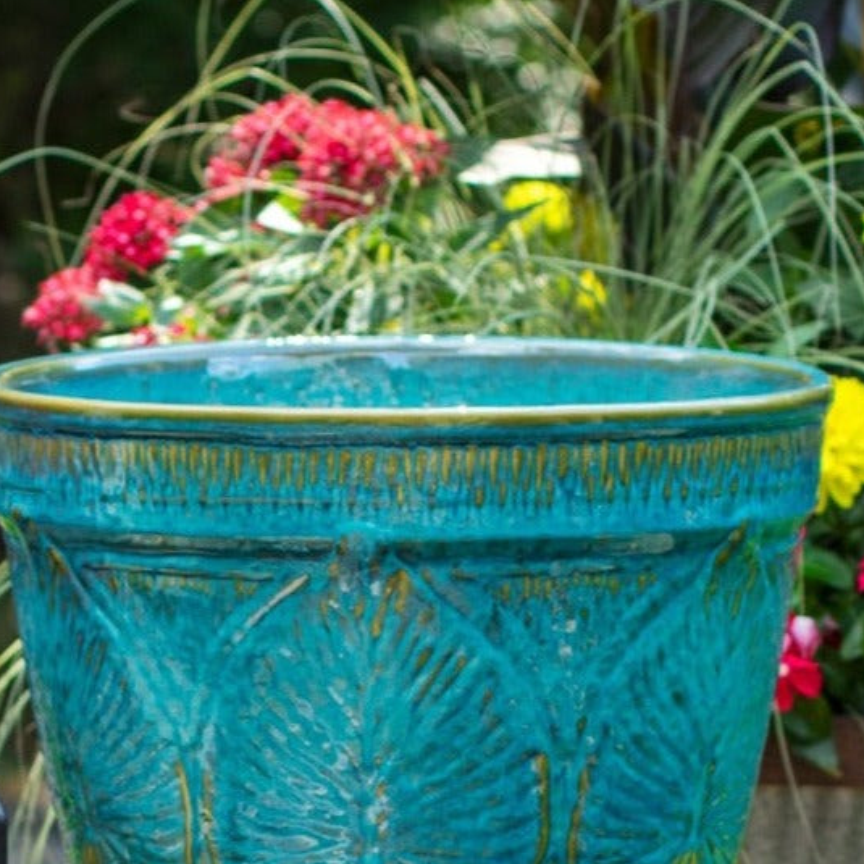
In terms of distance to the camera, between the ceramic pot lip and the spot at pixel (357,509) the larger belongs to the ceramic pot lip.
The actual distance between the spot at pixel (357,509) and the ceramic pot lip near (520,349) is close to 0.33 metres.
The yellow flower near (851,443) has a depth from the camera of 2.00 metres.
